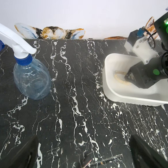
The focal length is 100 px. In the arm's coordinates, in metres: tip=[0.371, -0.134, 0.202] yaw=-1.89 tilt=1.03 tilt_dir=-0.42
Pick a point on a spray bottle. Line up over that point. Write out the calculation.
Spray bottle: at (29, 78)
Spot straight below the gripper: (73, 145)
Offset right in the image ≈ -0.110 m
Offset up in the image ≈ 0.120 m
Image right, in the arm's axes = (cos(yaw), sin(yaw)) = (cos(-1.89), sin(-1.89)) = (-0.314, -0.949)
Image up, in the arm's axes = (-sin(yaw), cos(yaw)) = (0.949, -0.314)
Move = offset right · image right + offset up · image up = -0.110 · (-0.314, -0.949) + 0.120 · (0.949, -0.314) = (0.148, 0.067) m
Goal = tip + move = (0.371, -0.134) + (0.148, 0.067) = (0.519, -0.067) m
Distance to move = √(0.148² + 0.067²) = 0.162 m
Lined up to begin with (within 0.02 m)? 0.162 ≥ 0.02, so no
